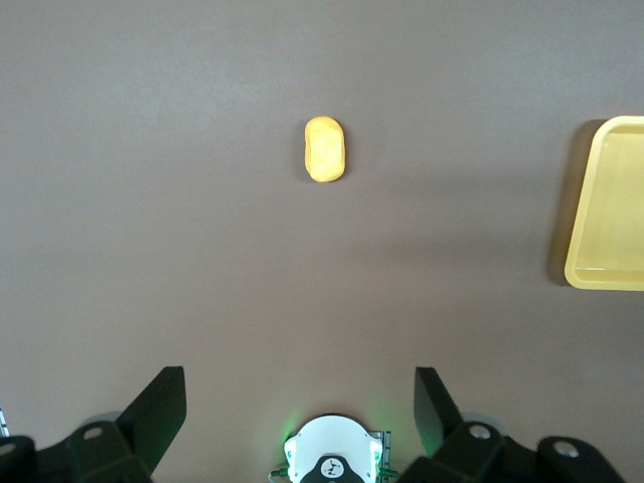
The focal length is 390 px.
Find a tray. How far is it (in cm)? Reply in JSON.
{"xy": [605, 261], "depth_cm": 61.8}
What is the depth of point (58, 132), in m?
0.601
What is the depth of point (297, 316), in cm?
67.1
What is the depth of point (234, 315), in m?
0.675
